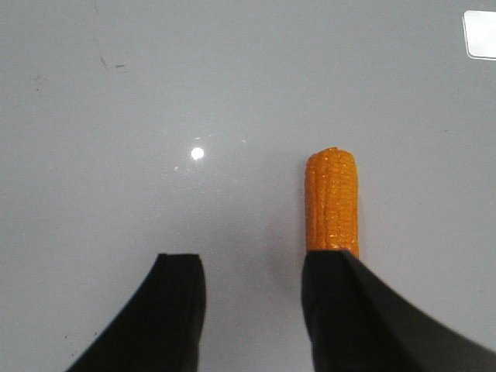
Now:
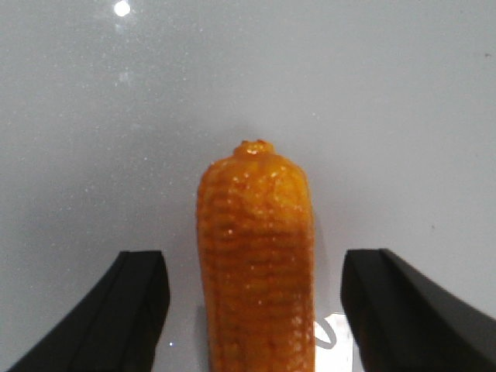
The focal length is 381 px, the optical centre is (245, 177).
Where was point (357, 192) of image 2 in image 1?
[379, 185]
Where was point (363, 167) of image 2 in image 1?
[382, 174]
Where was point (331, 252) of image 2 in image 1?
[366, 210]
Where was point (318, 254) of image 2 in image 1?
[360, 210]
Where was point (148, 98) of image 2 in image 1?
[281, 138]
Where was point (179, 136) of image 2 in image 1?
[294, 154]
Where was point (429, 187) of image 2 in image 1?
[416, 186]
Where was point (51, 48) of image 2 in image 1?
[241, 117]
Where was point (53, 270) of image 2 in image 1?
[233, 204]
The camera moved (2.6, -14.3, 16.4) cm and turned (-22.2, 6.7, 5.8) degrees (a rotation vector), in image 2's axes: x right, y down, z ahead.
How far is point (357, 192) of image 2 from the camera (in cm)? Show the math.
Match in image 1: (379, 185)
Lens distortion: small
Without the rotation = (379, 185) rotated by (22.2, -6.7, -5.8) degrees = (331, 21)
Shift in y = 21 - 192 = -171 px
Pixels from centre = 21 - 177 = -156 px
Depth = (focal length * move down - pixels from centre * move ahead) / shift = (381 * (-14.3) - (-156) * 16.4) / (-171) = (-5448.3 - (-2558.4)) / (-171) = -2889.9 / (-171) = 16.9 cm
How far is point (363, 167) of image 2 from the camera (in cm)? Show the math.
Match in image 1: (382, 174)
Lens distortion: small
Without the rotation = (382, 174) rotated by (22.2, -6.7, -5.8) degrees = (334, 8)
Shift in y = 8 - 167 = -159 px
Pixels from centre = 8 - 177 = -169 px
Depth = (focal length * move down - pixels from centre * move ahead) / shift = (381 * (-14.3) - (-169) * 16.4) / (-159) = (-5448.3 - (-2771.6)) / (-159) = -2676.7 / (-159) = 16.8 cm
